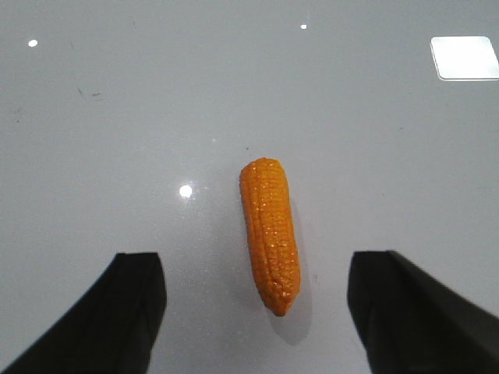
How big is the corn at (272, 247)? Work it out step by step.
True size: about 13.4 cm
Opposite edges: (259, 159), (282, 315)
Size in pixels = sqrt((282 - 259)^2 + (315 - 159)^2) = 158 px
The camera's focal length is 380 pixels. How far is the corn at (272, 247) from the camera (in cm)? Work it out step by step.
Depth = focal length * true size / size in pixels = 380 * 13.4 / 158 = 32.2 cm
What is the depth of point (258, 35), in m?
0.50
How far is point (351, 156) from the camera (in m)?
0.39
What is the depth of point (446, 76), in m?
0.44
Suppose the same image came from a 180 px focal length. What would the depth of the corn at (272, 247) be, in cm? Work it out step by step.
Depth = focal length * true size / size in pixels = 180 * 13.4 / 158 = 15.3 cm
